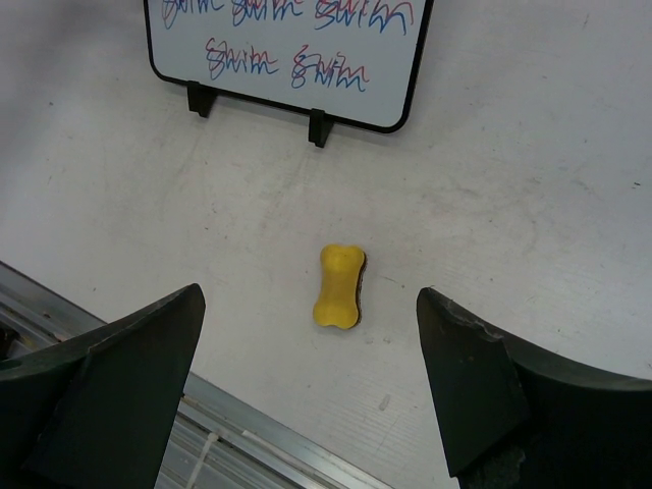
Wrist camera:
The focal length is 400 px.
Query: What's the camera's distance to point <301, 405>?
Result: about 0.356 meters
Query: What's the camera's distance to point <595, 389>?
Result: about 0.054 meters
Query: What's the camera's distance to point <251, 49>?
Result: about 0.381 meters
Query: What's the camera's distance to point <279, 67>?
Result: about 0.376 meters
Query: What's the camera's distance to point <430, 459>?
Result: about 0.318 meters
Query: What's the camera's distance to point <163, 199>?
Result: about 0.442 meters
